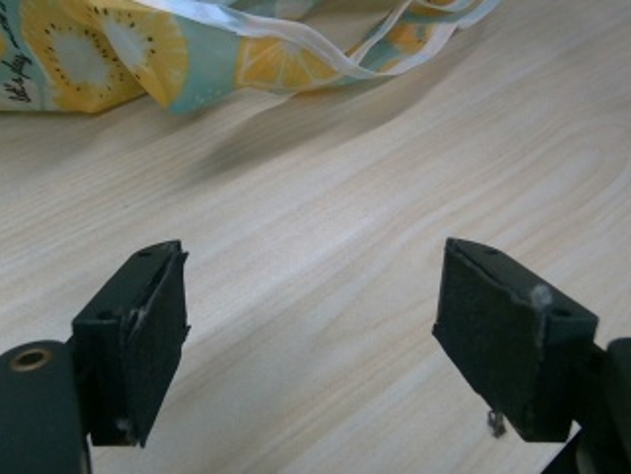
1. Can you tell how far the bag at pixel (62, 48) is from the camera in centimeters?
Roughly 13.4 cm.
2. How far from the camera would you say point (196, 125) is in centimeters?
Roughly 16.4 cm.
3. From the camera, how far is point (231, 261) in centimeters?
Roughly 14.1 cm.
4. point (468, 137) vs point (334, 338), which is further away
Point (468, 137).
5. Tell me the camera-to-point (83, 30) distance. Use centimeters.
Roughly 13.3 cm.
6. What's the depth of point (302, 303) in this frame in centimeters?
Roughly 13.8 cm.
